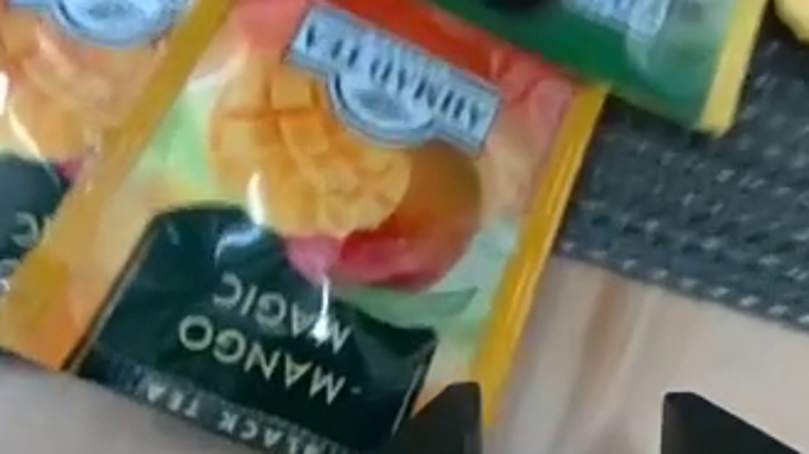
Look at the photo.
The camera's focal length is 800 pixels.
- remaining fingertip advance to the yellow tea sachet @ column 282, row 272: 0.8 cm
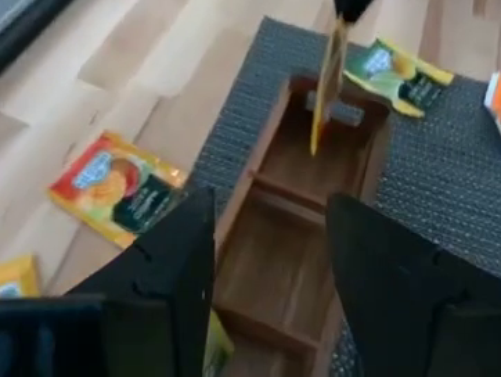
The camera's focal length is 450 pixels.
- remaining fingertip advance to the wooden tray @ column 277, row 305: 12.2 cm
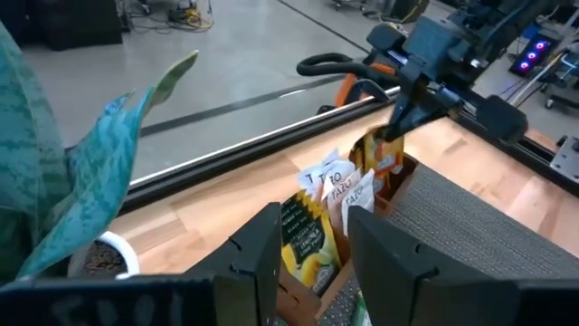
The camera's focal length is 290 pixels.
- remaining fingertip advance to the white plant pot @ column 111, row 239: 8.5 cm
